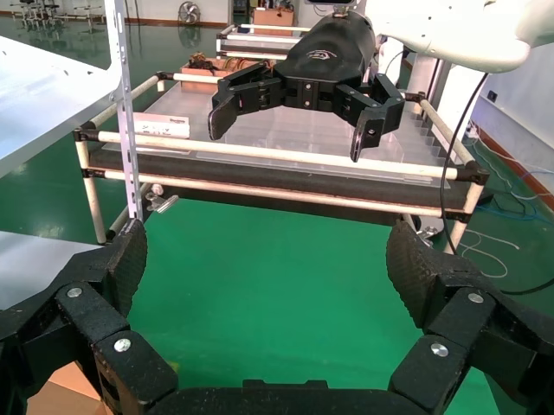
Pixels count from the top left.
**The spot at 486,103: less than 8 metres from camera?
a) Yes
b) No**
a)

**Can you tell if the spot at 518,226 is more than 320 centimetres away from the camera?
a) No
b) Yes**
a)

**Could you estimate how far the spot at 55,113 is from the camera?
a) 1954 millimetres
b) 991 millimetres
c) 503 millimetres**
c)

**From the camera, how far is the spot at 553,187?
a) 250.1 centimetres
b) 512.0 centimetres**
a)

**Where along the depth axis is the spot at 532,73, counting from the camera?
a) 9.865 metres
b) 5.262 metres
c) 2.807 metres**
c)

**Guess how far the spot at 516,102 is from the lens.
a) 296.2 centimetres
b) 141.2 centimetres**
a)

